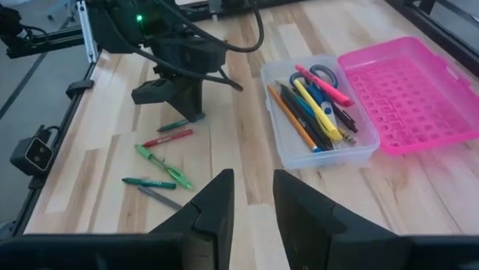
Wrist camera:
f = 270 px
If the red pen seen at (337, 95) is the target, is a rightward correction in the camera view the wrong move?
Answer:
No
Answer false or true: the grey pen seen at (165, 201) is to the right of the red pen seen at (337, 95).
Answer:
False
